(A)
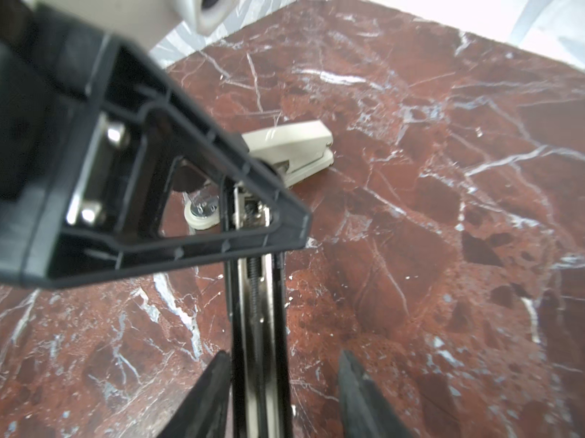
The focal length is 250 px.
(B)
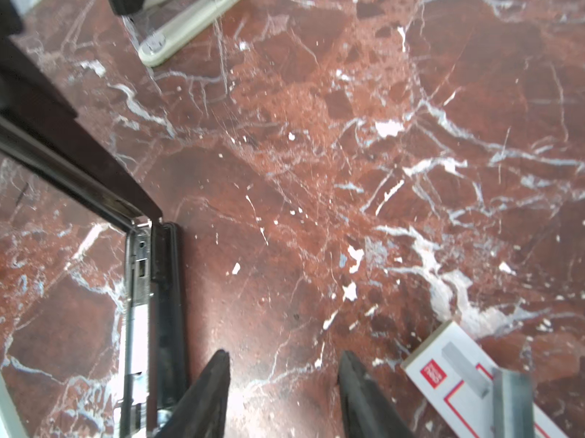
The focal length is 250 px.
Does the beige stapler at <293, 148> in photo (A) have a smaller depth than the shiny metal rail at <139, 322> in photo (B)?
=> No
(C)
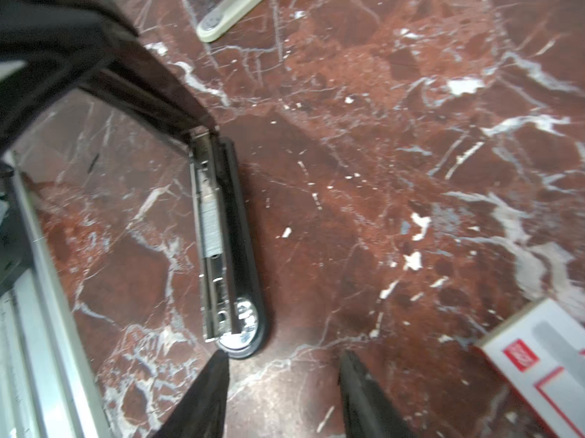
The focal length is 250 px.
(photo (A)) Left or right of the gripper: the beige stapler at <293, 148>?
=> Right
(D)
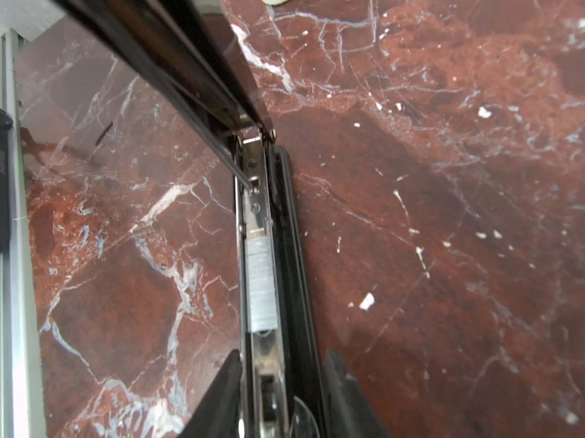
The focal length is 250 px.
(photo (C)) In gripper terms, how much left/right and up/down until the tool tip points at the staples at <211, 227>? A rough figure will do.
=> 4 centimetres left / 2 centimetres up
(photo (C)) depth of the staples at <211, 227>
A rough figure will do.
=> Roughly 15 centimetres
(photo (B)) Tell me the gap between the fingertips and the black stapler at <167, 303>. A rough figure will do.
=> Roughly 11 centimetres
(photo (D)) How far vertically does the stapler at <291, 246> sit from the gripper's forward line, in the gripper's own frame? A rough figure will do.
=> 2 centimetres up
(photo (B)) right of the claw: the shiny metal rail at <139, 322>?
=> No
